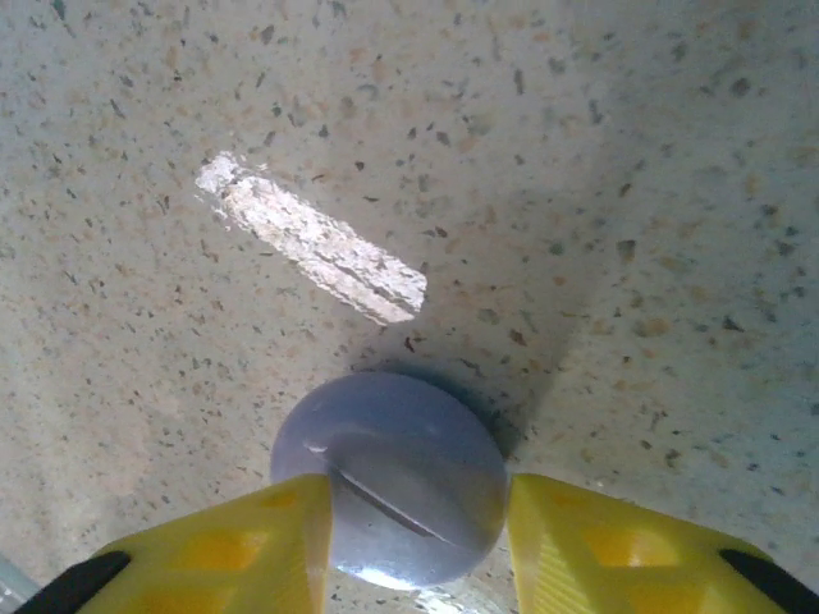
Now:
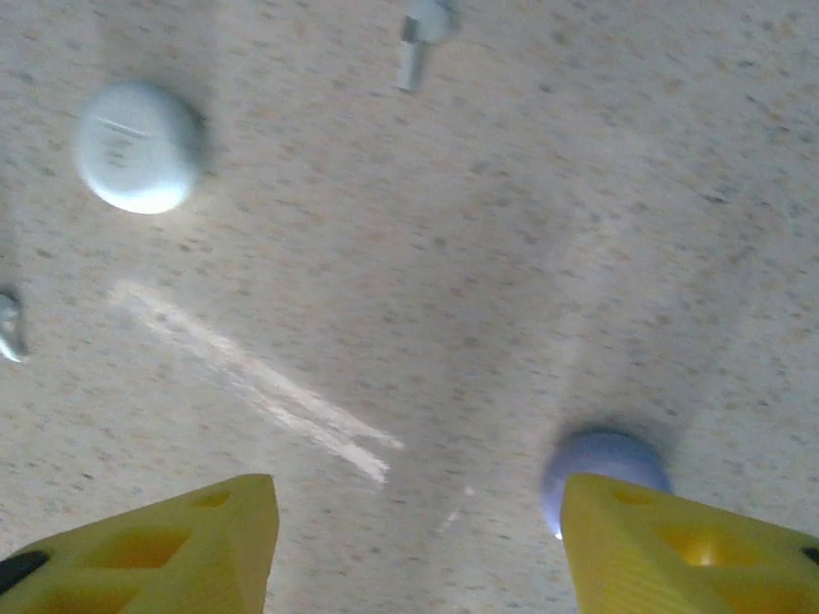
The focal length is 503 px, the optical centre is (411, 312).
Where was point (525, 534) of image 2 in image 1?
hidden
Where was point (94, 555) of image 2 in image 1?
on the gripper
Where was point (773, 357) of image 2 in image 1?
[763, 206]
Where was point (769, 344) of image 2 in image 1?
[753, 170]
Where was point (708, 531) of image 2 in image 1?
on the gripper
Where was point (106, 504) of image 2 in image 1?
out of view
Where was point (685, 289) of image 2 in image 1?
[515, 34]
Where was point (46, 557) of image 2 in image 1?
on the gripper
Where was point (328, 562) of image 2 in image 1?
[126, 504]
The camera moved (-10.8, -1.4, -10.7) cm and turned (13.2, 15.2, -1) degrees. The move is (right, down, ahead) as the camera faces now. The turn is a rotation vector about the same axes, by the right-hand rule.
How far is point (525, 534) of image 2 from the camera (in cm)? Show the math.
Match in image 1: hidden, so can't triangulate
Estimated depth ~ 21.7 cm
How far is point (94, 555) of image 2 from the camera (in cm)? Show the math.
Match in image 1: it moves with the camera, so can't triangulate
Estimated depth ~ 6.4 cm
